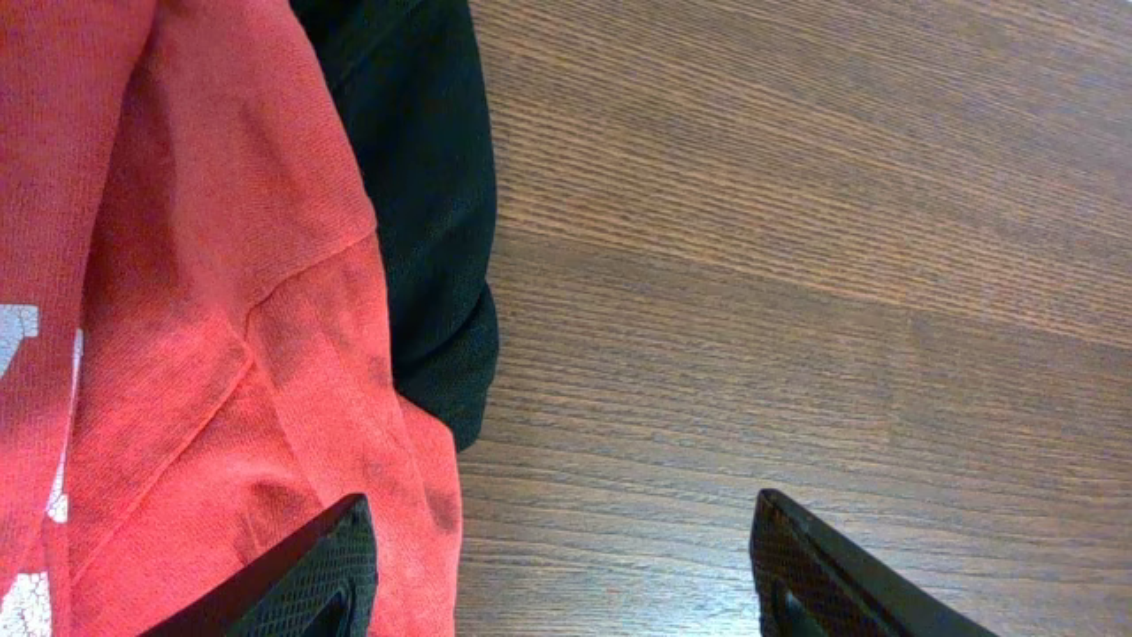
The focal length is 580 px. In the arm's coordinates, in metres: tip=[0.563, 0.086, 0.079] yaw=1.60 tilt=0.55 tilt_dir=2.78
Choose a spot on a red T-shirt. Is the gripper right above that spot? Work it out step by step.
Red T-shirt: at (179, 319)
Going straight down, the gripper lands at: (500, 440)
Error right in the picture ≈ -0.079 m
Error up in the picture ≈ 0.034 m
Picture right, in the arm's axes = (cos(yaw), sin(yaw)) = (cos(1.60), sin(1.60)) = (-0.029, 1.000)
Picture up, in the arm's axes = (-sin(yaw), cos(yaw)) = (-1.000, -0.029)
Move = error right × picture right + error up × picture up = -0.079 × (-0.029, 1.000) + 0.034 × (-1.000, -0.029) = (-0.032, -0.080) m
Goal = tip + move = (0.563, 0.086) + (-0.032, -0.080) = (0.531, 0.006) m
Distance to move = √((-0.032)² + (-0.080)²) = 0.086 m
Lined up (within 0.02 m)? 0.086 ≥ 0.02, so no
